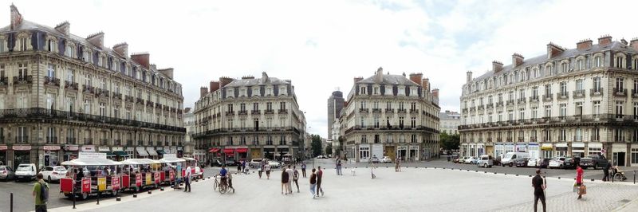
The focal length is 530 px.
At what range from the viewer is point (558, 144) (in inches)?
2404

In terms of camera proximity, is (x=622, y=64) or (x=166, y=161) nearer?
(x=166, y=161)

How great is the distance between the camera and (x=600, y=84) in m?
55.9

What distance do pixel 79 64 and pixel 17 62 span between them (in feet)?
17.9

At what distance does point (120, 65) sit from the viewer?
57938mm

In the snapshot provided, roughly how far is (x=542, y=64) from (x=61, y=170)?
177 feet

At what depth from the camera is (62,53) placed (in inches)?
1844

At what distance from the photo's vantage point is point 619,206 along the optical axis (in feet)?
63.5

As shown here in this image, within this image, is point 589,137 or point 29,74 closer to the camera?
point 29,74

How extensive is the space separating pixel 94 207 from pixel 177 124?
56.6 meters

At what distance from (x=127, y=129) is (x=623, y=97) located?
5358cm

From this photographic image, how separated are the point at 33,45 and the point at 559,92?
2146 inches

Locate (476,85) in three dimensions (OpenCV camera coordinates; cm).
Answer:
(2362, -305, 7962)

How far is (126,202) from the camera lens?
22828 millimetres

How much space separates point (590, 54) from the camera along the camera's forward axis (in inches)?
2245

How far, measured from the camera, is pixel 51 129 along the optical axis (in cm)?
4550

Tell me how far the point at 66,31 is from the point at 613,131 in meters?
56.0

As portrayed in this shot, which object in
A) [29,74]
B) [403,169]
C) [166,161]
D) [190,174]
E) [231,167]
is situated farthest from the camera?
[231,167]

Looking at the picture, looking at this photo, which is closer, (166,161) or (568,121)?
(166,161)

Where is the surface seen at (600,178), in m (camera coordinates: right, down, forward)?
(18.56, 4.77, 35.06)

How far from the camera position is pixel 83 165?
24.3 m

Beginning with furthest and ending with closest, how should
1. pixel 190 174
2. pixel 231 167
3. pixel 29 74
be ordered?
pixel 231 167
pixel 29 74
pixel 190 174

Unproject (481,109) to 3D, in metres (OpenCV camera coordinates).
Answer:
(23.69, 0.52, 77.50)
